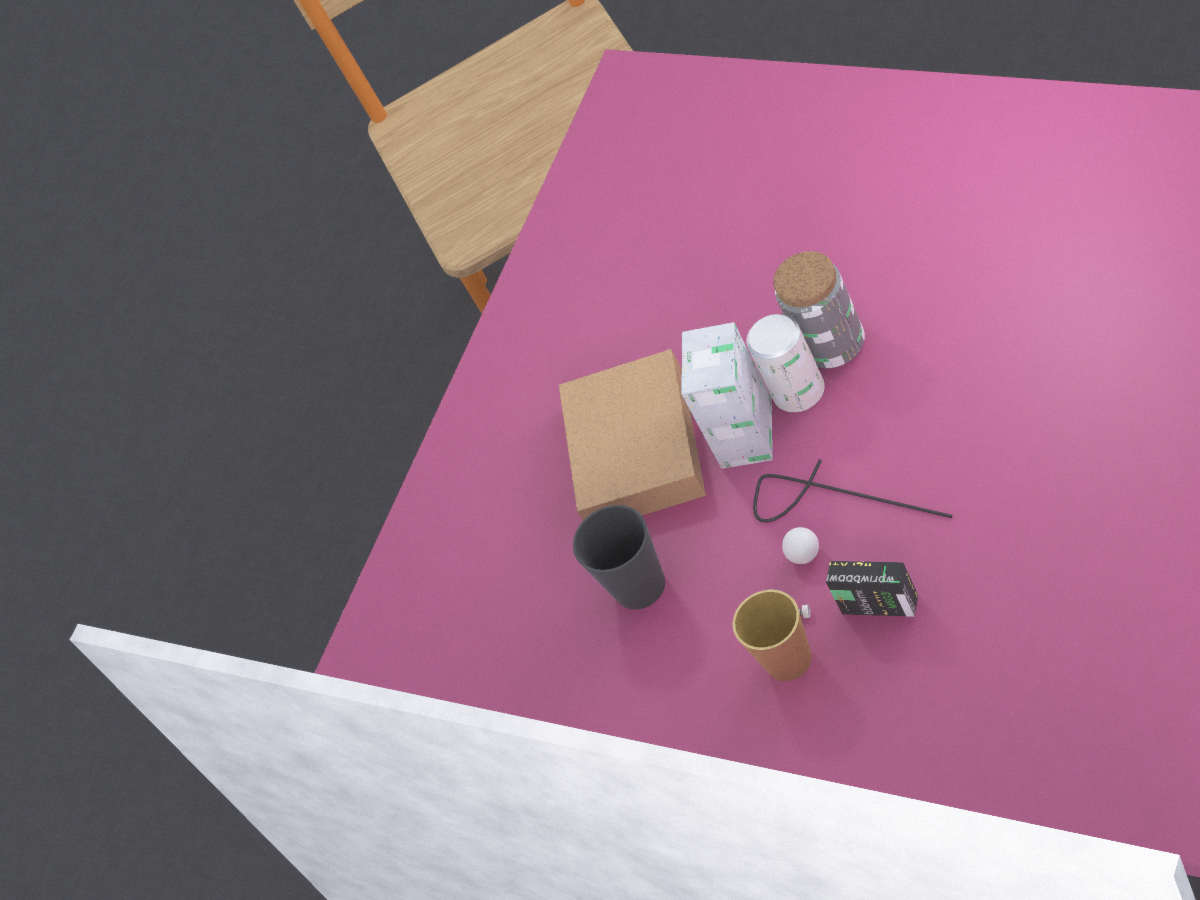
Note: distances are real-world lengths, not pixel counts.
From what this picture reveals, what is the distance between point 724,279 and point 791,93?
0.309m

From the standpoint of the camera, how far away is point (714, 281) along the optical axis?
330.4cm

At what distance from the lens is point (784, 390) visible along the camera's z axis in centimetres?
310.3

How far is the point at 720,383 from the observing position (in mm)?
2998

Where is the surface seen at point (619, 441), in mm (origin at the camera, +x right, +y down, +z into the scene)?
(24, -10, 3150)

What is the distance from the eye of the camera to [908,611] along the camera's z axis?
2.921 metres

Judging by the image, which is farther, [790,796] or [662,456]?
[662,456]

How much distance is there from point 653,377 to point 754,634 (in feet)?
1.343

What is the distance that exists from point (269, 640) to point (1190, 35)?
6.135ft

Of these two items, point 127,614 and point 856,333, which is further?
point 127,614

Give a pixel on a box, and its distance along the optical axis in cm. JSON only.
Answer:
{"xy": [872, 588], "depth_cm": 289.4}

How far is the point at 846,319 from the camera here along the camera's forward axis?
3.107 meters

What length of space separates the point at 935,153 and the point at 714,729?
2.764 feet

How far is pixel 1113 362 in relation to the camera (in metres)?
3.031

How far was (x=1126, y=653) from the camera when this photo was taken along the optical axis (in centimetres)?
281.4

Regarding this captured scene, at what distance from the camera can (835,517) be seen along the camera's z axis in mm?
3040

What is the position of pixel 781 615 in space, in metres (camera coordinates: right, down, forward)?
(0.206, 0.188, 2.928)
